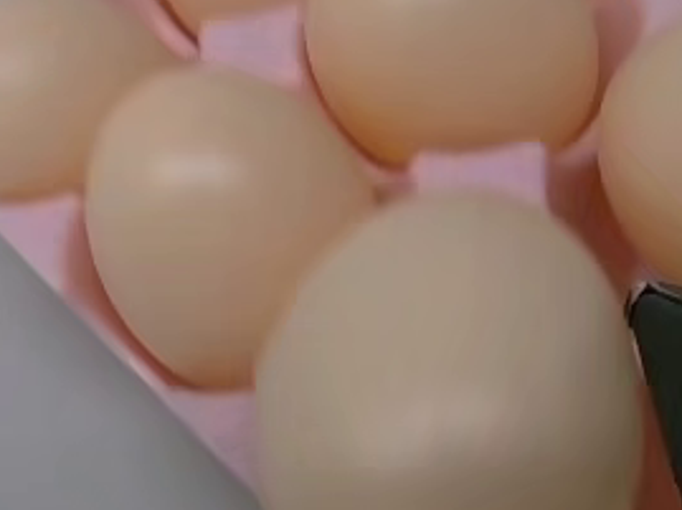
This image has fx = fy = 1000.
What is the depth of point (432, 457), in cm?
9.2
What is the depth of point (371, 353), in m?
0.097
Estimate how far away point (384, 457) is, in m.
0.093
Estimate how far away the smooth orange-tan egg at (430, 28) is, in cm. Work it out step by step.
Actual span: about 4.1 cm
Edge pixels: (309, 42), (588, 10)
Span in the image = sqrt((588 - 309)^2 + (42 - 10)^2) = 281 px
Depth = focal length * actual span / span in the image = 1000 * 4.1 / 281 = 14.6 cm
